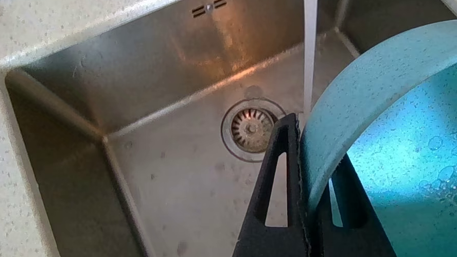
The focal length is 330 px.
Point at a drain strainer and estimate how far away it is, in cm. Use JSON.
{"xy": [252, 115], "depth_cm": 57.4}
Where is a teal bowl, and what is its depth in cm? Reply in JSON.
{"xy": [455, 112], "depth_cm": 14.3}
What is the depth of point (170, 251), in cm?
49.4
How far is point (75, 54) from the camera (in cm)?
39.5
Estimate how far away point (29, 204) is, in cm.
31.3
